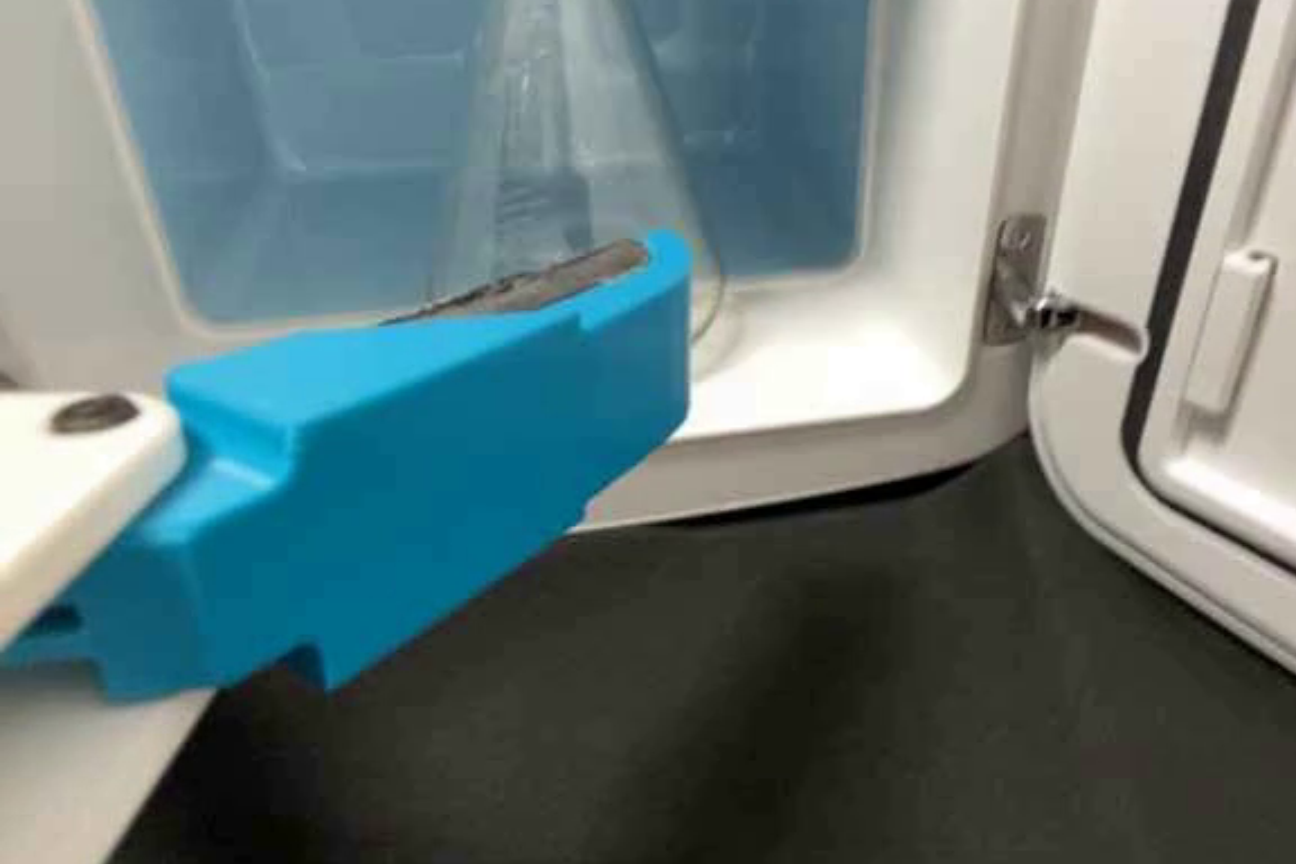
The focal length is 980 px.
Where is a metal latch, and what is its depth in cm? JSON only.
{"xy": [1018, 313], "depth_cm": 23.2}
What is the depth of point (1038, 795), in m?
0.187
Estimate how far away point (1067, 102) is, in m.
0.213
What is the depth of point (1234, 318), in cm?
19.2
